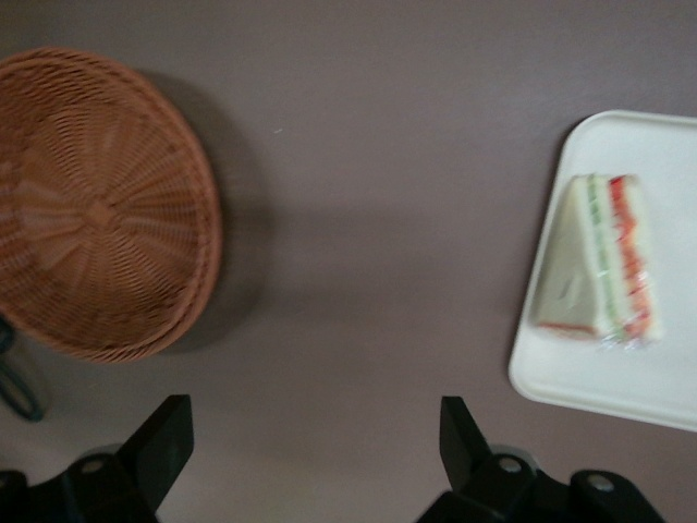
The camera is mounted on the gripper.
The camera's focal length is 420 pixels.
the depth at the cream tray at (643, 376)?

38.9 centimetres

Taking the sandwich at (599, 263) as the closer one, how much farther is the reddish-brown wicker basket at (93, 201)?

11.6 centimetres

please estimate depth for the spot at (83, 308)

45.6 centimetres

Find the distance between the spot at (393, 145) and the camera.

37.8 centimetres

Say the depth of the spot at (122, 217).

42.8 centimetres

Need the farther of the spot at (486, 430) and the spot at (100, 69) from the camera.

the spot at (486, 430)

